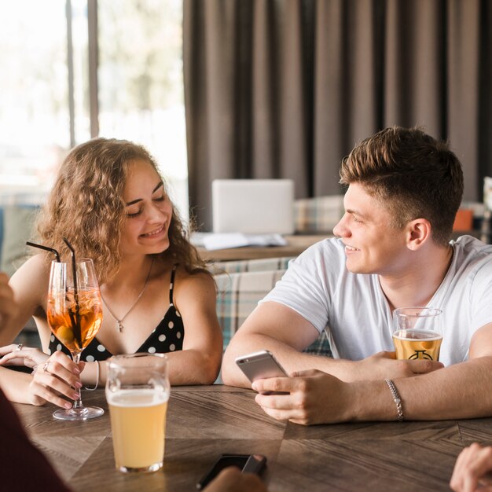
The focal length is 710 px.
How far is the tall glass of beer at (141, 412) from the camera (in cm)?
103.6
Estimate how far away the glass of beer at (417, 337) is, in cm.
139.0
